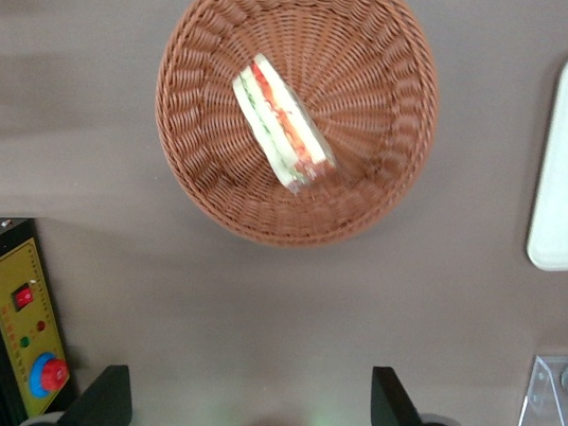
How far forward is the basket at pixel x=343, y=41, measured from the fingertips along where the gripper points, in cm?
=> Something like 31.2 cm.
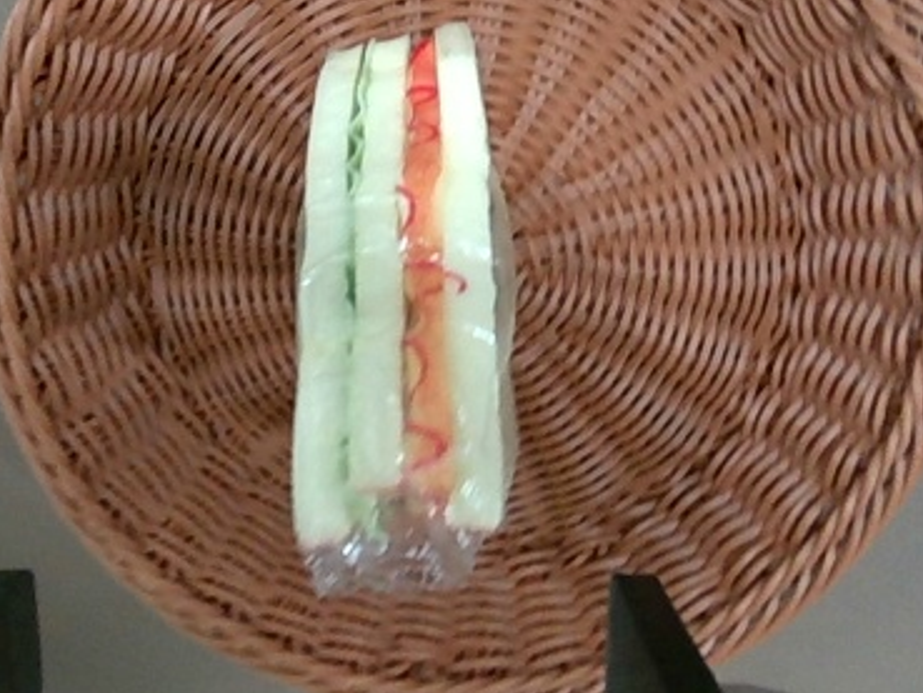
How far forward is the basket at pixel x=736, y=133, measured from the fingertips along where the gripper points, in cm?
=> Something like 15.1 cm.
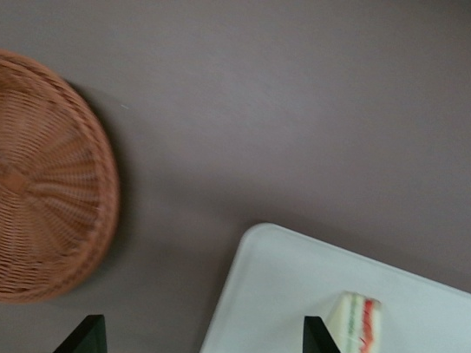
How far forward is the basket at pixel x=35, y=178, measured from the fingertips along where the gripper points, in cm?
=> Something like 27.2 cm.
